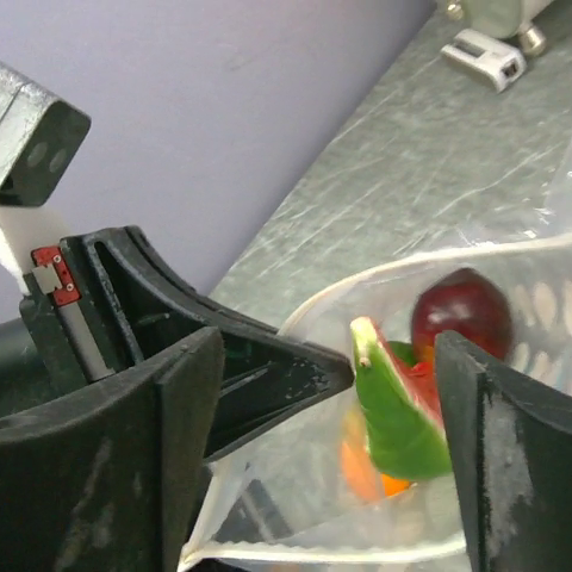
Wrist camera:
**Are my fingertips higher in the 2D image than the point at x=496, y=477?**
Yes.

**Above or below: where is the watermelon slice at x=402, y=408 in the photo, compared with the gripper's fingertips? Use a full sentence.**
In the photo, the watermelon slice at x=402, y=408 is below the gripper's fingertips.

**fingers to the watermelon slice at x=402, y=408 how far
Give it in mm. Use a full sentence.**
The distance from the fingertips to the watermelon slice at x=402, y=408 is 63 millimeters.

